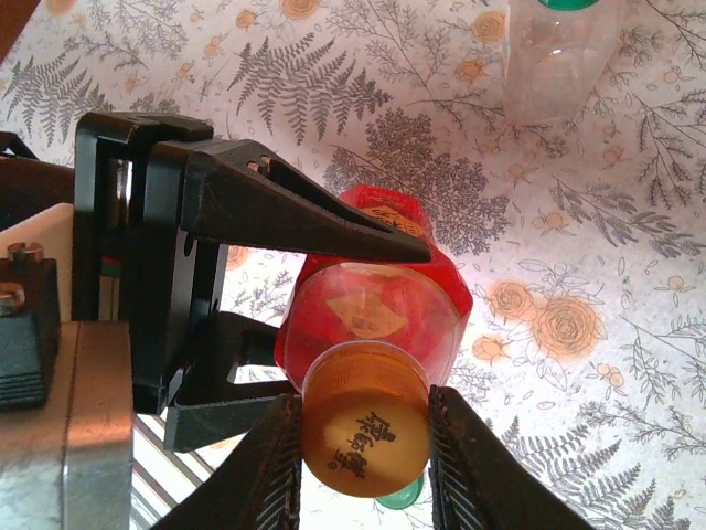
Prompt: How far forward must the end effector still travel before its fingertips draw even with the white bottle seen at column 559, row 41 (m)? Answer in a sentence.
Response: Along the tool axis, the white bottle seen at column 559, row 41 sits beyond the tool tip by 0.20 m.

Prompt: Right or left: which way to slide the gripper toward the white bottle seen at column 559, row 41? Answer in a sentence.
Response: To center on the white bottle seen at column 559, row 41, the arm must translate right.

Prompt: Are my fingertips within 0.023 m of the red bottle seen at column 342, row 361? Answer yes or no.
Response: yes

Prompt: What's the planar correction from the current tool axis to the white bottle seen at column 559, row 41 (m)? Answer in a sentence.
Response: The alignment correction needed for the white bottle seen at column 559, row 41 in the tool frame is 0.11 m to the right and 0.08 m up.

